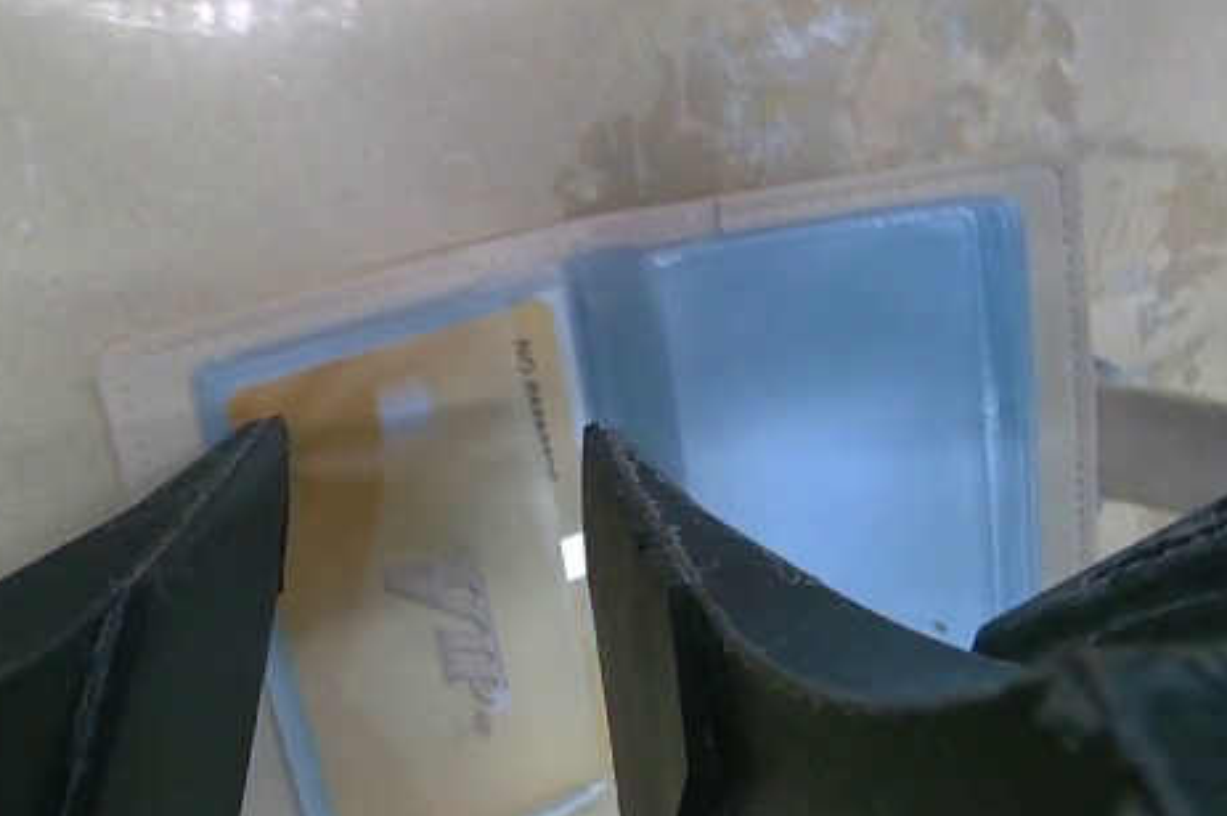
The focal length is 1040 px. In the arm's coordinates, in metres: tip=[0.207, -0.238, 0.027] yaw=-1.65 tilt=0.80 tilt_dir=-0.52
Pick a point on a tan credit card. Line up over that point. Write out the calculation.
Tan credit card: pixel (430, 621)
Spot straight below the gripper: (395, 423)
Gap right in the picture ≈ 0.006 m
Gap up in the picture ≈ -0.034 m
Picture right, in the arm's axes = (cos(yaw), sin(yaw)) = (cos(-1.65), sin(-1.65)) = (-0.079, -0.997)
Picture up, in the arm's axes = (-sin(yaw), cos(yaw)) = (0.997, -0.079)
Move = gap right * picture right + gap up * picture up = 0.006 * (-0.079, -0.997) + (-0.034) * (0.997, -0.079) = (-0.034, -0.003) m
New position = tip + move = (0.207, -0.238) + (-0.034, -0.003) = (0.173, -0.241) m
Distance to move = sqrt((-0.034)^2 + (-0.003)^2) = 0.034 m
Already lined up (within 0.02 m)? 0.034 >= 0.02, so no
